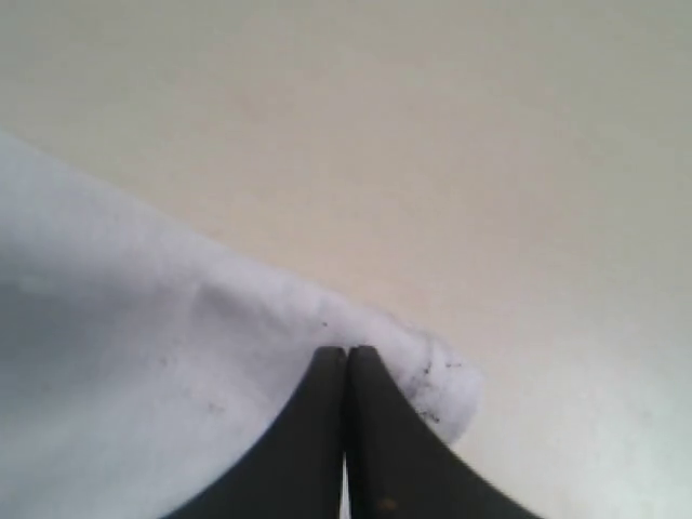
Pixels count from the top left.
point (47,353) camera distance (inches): 5.1
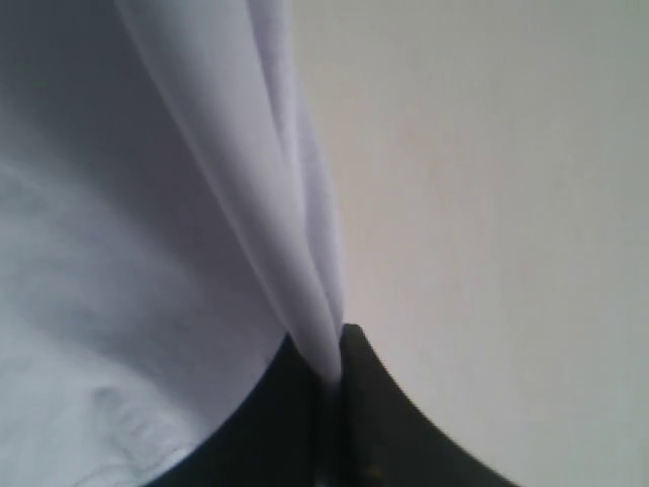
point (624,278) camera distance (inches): 10.7
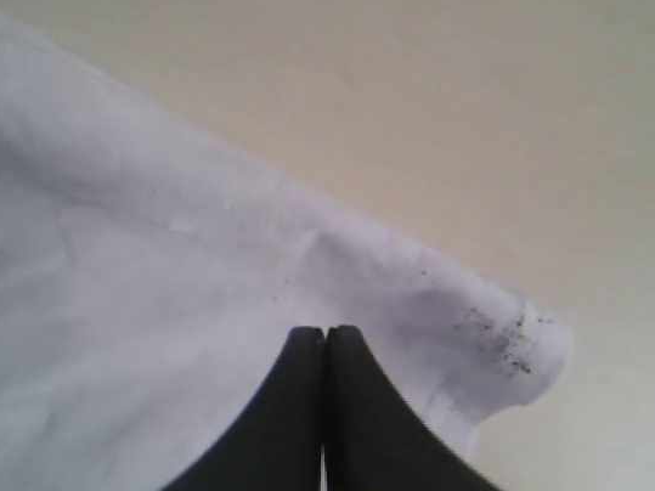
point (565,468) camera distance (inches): 7.9
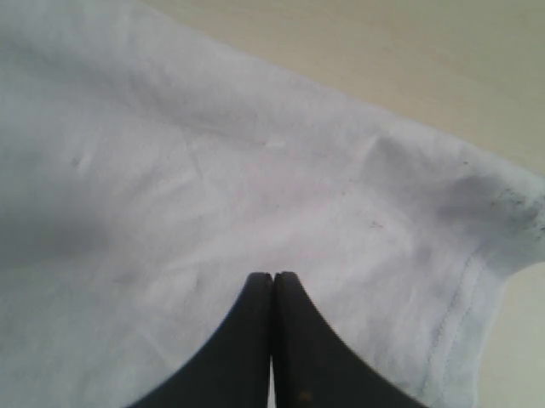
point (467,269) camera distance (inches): 7.0
